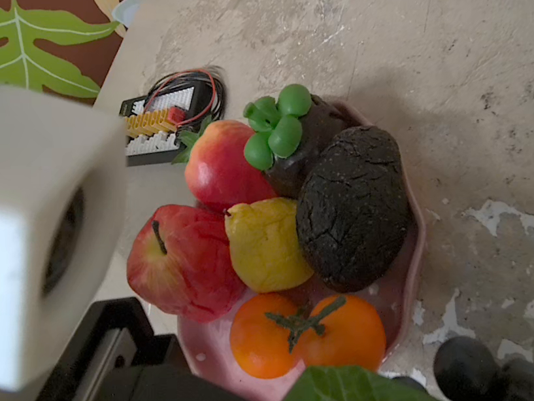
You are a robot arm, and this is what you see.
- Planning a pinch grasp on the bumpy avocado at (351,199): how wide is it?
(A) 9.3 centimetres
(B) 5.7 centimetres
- (B) 5.7 centimetres
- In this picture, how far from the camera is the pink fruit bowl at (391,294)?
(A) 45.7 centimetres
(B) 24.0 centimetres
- (B) 24.0 centimetres
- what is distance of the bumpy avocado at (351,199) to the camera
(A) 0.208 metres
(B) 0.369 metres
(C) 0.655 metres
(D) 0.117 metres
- (A) 0.208 metres
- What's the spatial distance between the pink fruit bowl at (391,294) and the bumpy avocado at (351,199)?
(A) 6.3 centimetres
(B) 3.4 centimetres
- (A) 6.3 centimetres
